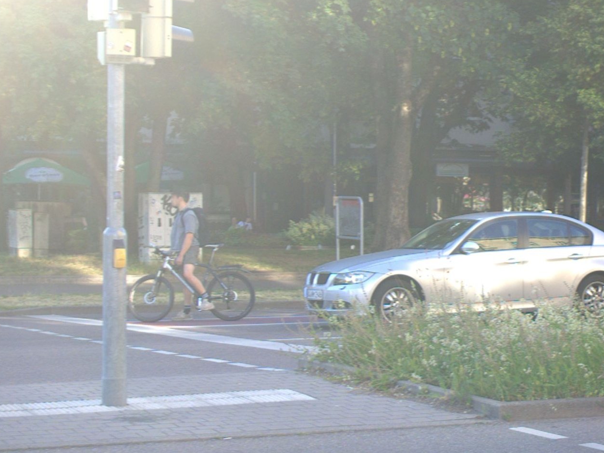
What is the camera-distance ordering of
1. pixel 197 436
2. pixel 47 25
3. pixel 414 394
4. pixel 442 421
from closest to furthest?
pixel 197 436
pixel 442 421
pixel 414 394
pixel 47 25

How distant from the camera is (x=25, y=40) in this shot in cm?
2838

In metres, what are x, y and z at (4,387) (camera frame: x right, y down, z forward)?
(-2.27, 1.22, 12.63)

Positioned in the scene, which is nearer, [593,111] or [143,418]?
[143,418]

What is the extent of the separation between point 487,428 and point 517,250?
10.1 m

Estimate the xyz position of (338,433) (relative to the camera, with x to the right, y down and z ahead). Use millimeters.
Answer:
(228, 1257, 10089)

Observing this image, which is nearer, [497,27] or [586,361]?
[586,361]

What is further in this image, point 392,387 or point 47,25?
point 47,25

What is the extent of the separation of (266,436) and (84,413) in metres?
1.57

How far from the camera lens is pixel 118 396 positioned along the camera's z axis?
458 inches

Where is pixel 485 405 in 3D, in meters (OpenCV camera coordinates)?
(1.20, 1.16, 10.73)

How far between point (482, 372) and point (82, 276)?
68.8 ft

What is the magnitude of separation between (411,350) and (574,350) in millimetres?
1708

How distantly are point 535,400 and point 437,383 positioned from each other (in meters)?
1.11

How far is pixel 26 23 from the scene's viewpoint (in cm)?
2832

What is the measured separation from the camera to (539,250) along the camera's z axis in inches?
792

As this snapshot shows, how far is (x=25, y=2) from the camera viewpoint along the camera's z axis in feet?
92.8

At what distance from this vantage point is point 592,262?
20409 mm

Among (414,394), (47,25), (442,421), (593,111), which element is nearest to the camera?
(442,421)

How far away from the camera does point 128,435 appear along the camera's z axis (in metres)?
9.96

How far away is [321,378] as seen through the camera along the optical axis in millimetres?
12722

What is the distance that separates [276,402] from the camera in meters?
11.3

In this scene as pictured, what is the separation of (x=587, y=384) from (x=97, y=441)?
334cm
